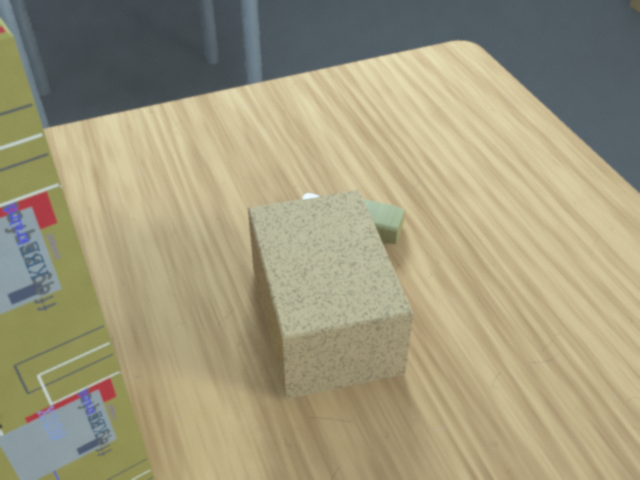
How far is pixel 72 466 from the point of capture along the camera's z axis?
20.6 cm

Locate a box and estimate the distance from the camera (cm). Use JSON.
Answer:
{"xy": [328, 293], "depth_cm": 28.7}

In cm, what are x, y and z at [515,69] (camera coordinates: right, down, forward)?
(44.8, -39.1, 169.2)

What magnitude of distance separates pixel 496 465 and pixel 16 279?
0.20m

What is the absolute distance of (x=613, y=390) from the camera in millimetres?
304

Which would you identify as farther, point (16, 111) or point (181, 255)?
point (181, 255)

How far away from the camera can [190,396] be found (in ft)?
0.99

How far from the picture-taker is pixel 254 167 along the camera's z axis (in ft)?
1.34

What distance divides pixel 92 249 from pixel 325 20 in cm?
160.0

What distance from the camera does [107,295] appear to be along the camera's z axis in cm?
34.0

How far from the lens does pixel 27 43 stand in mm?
1526

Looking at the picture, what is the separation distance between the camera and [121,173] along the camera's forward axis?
403mm

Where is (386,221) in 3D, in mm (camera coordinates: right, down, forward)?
(32, -9, 359)

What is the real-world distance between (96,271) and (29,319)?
0.625 feet

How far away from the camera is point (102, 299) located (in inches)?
13.33

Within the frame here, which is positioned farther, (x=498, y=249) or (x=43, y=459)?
(x=498, y=249)

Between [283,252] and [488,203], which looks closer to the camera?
[283,252]
